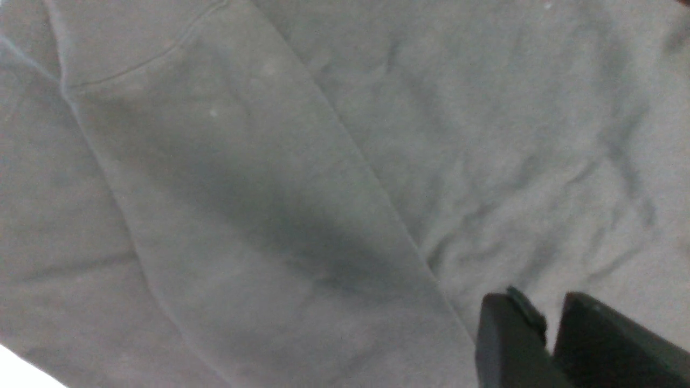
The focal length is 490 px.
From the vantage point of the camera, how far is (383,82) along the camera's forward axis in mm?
255

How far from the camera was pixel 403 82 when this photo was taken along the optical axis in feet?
0.831

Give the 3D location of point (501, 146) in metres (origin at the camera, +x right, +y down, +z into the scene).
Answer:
(0.074, -0.029, 0.250)

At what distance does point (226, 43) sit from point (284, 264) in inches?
4.79

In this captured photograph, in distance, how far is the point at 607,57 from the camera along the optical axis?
239 mm

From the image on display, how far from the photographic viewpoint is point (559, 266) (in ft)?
0.821

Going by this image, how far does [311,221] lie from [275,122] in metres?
0.056

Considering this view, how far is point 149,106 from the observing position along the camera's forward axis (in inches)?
10.47

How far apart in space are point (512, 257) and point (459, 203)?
1.52 inches

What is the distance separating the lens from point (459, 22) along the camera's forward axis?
9.72 inches

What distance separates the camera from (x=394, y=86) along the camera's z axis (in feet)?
0.833

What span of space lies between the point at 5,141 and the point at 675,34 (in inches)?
14.09

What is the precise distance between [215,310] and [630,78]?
0.806 feet

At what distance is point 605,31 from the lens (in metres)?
0.238

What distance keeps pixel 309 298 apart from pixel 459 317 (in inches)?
3.14

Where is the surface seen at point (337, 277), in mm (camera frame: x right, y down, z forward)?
(-9, 40, 262)

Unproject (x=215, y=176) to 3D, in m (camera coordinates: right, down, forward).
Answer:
(-0.076, -0.014, 0.265)

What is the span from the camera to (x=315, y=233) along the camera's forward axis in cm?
26.2
